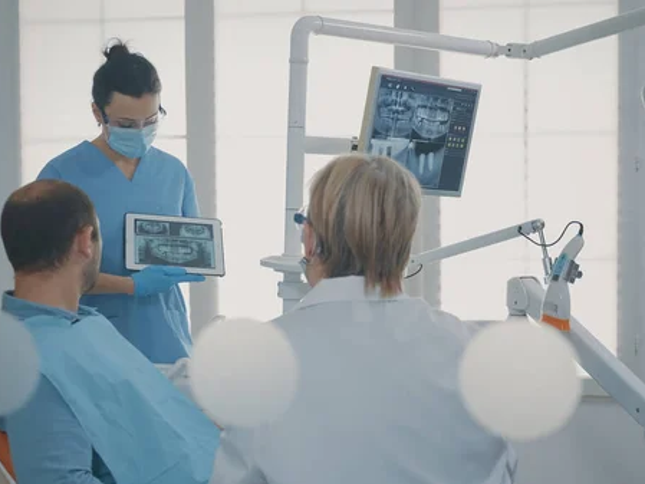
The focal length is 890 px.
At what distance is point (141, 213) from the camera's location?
7.43 ft

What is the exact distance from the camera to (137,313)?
89.1 inches

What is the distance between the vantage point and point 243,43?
3.40 meters

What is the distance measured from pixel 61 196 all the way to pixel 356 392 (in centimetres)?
62

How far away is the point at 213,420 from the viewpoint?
1.57 meters

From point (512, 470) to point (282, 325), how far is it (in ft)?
1.21

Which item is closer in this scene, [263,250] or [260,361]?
[260,361]

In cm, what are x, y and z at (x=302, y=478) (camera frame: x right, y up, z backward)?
(-2, -27, -103)

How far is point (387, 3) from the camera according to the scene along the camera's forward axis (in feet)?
10.9

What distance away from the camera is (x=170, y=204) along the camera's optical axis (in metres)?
2.39

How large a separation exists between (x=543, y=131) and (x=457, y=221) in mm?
460

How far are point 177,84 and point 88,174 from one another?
48.7 inches

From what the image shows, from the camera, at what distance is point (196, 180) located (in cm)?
343

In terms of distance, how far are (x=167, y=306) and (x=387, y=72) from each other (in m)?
0.85

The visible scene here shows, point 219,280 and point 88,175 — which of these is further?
point 219,280

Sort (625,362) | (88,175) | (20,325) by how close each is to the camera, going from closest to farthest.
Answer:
(20,325) < (88,175) < (625,362)

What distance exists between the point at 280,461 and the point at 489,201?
242 centimetres

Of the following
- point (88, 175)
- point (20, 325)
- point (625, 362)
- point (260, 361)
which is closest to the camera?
point (260, 361)

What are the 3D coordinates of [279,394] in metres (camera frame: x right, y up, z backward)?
(-0.05, -0.18, -1.06)

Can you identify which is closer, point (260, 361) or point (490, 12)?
point (260, 361)

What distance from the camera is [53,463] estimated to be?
1.19 m

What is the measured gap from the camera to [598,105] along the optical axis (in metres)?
3.25

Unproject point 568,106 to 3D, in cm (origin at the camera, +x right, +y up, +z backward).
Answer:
(90, 50, -327)
